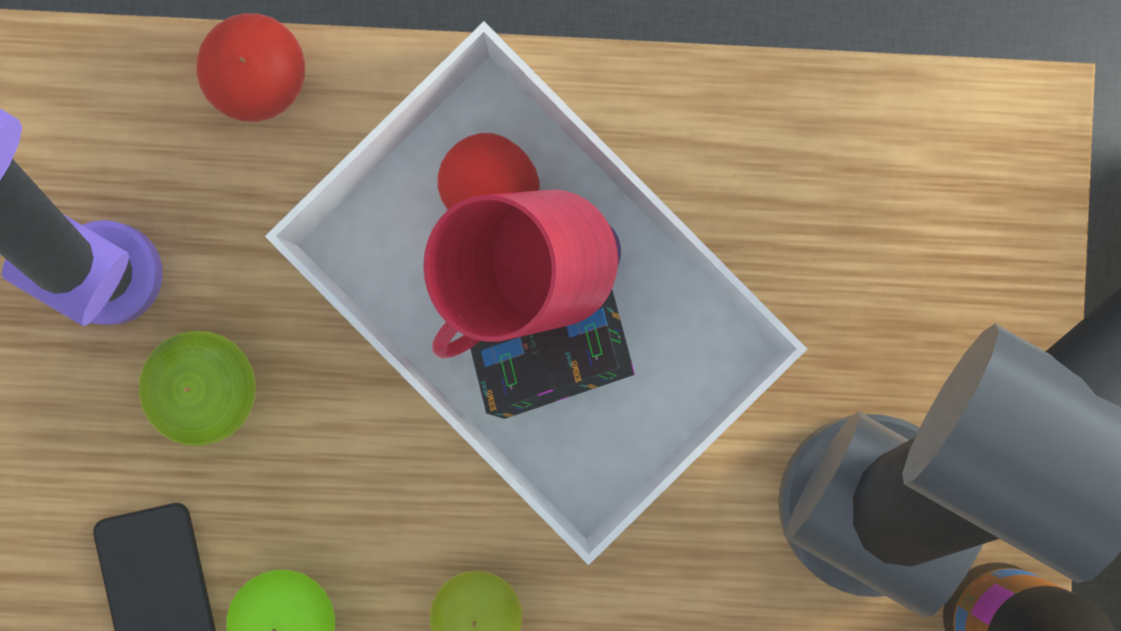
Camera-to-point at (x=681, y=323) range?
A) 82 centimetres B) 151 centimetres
B
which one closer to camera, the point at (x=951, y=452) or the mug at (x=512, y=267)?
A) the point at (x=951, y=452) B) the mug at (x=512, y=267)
A
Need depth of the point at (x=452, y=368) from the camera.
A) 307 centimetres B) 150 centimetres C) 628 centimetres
B
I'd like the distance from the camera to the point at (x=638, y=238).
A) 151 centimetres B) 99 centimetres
A
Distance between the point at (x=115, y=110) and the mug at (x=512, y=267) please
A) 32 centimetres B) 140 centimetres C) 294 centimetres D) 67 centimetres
A
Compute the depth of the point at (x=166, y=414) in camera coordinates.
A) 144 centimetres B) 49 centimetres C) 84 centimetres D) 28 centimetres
A
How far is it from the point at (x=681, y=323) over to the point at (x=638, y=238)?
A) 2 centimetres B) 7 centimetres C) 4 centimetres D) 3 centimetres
B
